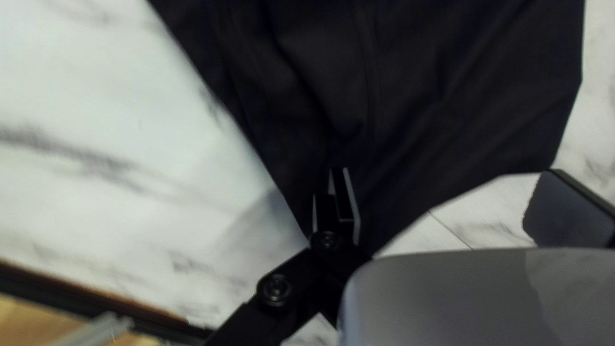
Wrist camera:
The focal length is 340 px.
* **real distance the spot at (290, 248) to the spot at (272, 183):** 0.089 m
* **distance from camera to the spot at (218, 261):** 0.345 m
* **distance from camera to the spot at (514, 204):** 0.365 m
